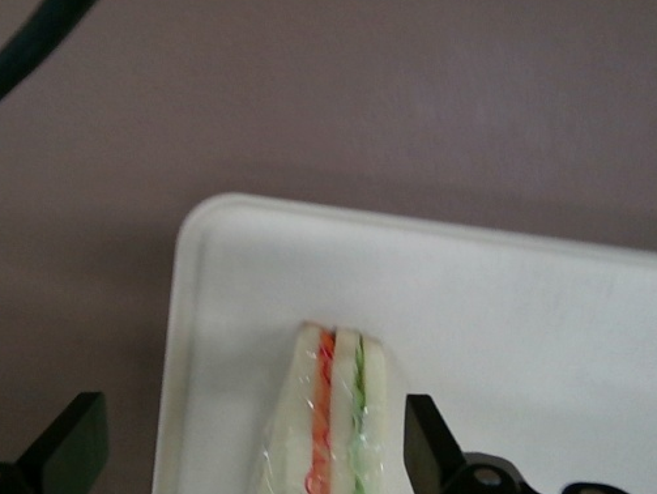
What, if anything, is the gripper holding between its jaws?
Nothing at all.
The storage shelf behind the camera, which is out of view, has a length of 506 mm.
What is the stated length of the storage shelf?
506 mm
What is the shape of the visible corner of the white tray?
The visible corner of the tray is rounded.
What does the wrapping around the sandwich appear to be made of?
The wrapping appears to be made of clear plastic film.
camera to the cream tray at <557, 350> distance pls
Roughly 28.0 centimetres
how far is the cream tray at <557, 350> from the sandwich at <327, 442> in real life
Roughly 13.4 centimetres
